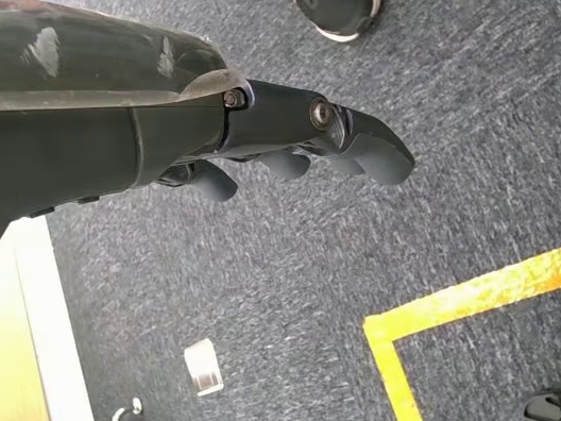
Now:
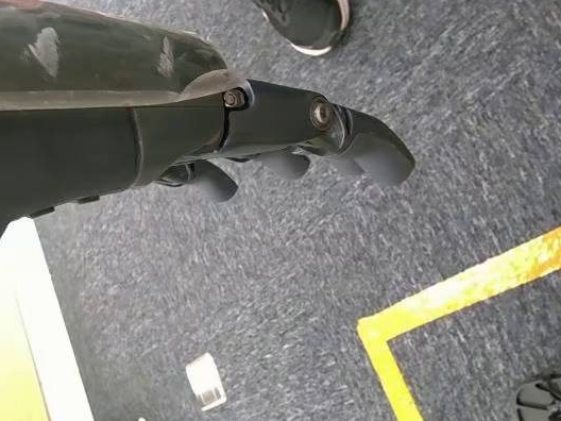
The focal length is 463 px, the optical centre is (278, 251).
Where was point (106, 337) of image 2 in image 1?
[105, 314]
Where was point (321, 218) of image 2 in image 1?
[334, 211]
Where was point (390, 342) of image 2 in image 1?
[396, 343]
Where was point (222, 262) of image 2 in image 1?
[229, 247]
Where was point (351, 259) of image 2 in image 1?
[362, 255]
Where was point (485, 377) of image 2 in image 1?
[492, 386]
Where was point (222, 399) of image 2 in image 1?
[219, 385]
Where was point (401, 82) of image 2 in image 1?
[429, 75]
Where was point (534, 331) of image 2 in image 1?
[549, 343]
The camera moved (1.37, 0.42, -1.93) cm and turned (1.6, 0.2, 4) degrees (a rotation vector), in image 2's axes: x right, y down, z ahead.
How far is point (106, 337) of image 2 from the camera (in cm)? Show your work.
In image 1: (105, 314)
Lens distortion: small
Corrected for the turn = (105, 314) rotated by (-1.6, -0.2, -4) degrees = (108, 339)
Disparity in x = 108 − 106 = 2 px, too small to triangulate
Estimated depth ≈ 154.9 cm
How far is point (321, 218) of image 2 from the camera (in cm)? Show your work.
In image 1: (334, 211)
Lens distortion: small
Corrected for the turn = (334, 211) rotated by (-1.6, -0.2, -4) degrees = (330, 220)
Disparity in x = 330 − 321 = 9 px, too small to triangulate
Estimated depth ≈ 81.3 cm
